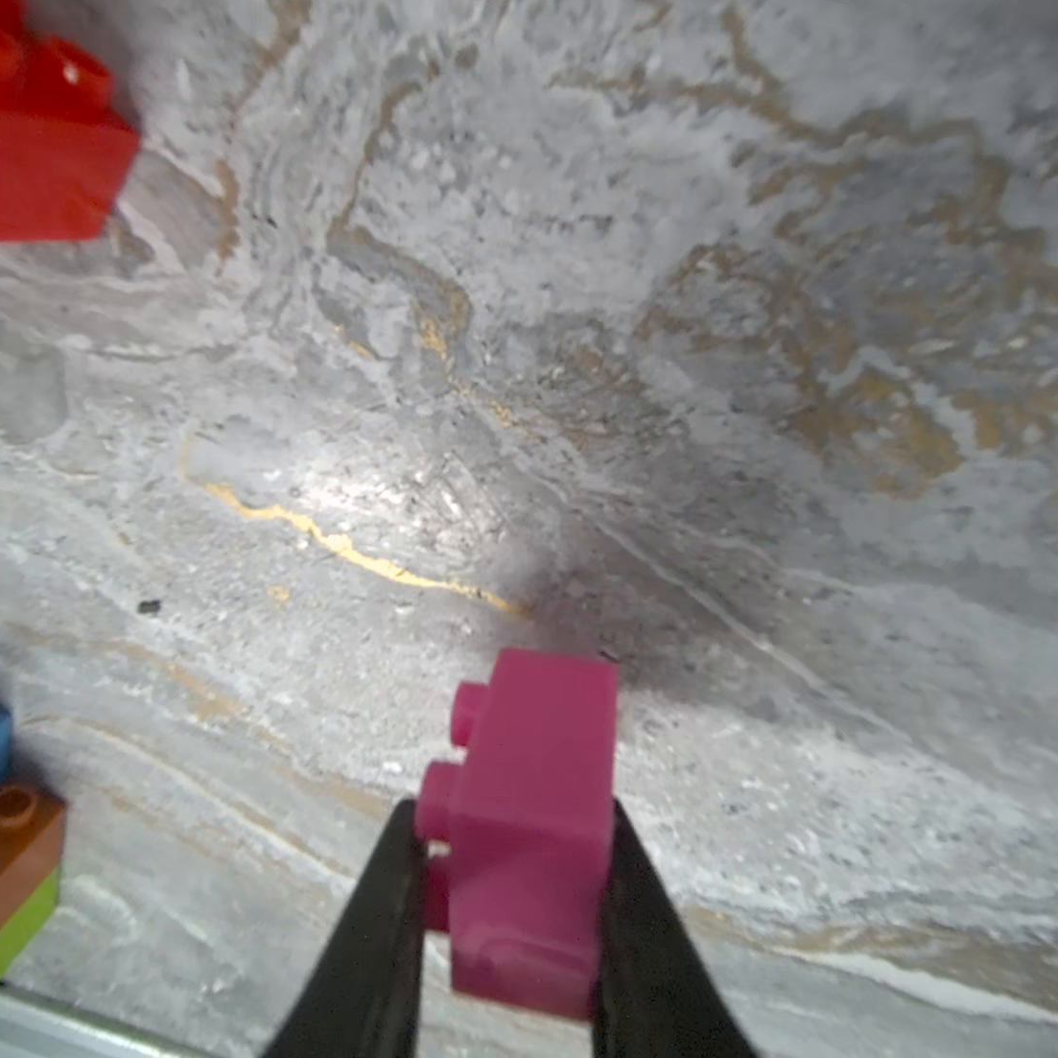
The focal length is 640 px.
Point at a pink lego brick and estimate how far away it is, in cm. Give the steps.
Location: (519, 808)
Opposite edges: (416, 821), (611, 841)
Size in pixels = sqrt((611 - 416)**2 + (841 - 821)**2) = 196 px
Physical size ~ 2.4 cm
Distance from the camera = focal length * physical size / size in pixels = 640 * 2.4 / 196 = 7.8 cm
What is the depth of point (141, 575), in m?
0.129
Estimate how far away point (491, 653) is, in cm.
12.0
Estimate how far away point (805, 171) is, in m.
0.088
